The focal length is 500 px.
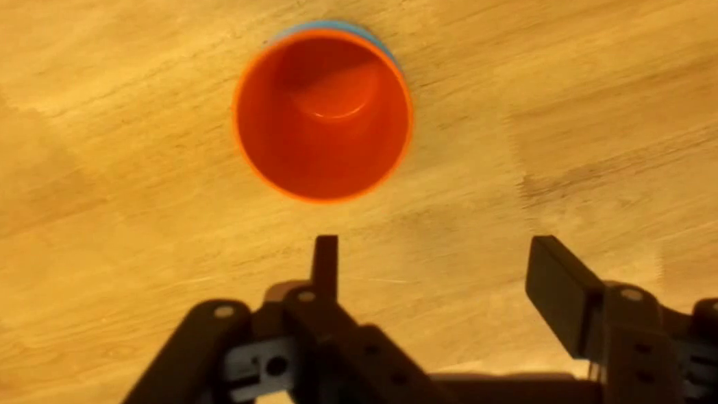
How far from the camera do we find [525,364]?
0.42m

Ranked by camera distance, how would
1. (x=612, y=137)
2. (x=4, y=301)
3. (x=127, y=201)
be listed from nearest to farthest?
1. (x=612, y=137)
2. (x=127, y=201)
3. (x=4, y=301)

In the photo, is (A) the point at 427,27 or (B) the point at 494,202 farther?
(B) the point at 494,202

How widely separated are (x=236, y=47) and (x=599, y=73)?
0.22 metres

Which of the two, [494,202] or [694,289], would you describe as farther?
[694,289]

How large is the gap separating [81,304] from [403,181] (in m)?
0.28

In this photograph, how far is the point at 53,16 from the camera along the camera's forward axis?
299 mm

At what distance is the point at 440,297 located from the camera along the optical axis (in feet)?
1.27

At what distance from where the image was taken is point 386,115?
0.27 m

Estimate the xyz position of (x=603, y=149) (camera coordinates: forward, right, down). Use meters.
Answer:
(0.326, 0.157, -0.034)

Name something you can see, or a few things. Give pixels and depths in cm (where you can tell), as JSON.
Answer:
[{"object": "orange cup", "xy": [324, 119], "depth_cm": 30.7}, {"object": "blue cup", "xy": [341, 25]}]

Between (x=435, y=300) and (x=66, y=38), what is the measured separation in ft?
1.01

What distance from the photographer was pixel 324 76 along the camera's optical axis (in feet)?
0.98

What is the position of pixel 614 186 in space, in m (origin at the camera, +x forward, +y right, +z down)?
(0.338, 0.170, -0.010)

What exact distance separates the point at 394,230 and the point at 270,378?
0.25 m

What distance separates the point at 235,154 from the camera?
33.6 cm

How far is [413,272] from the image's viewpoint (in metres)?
0.38

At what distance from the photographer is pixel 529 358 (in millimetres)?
413
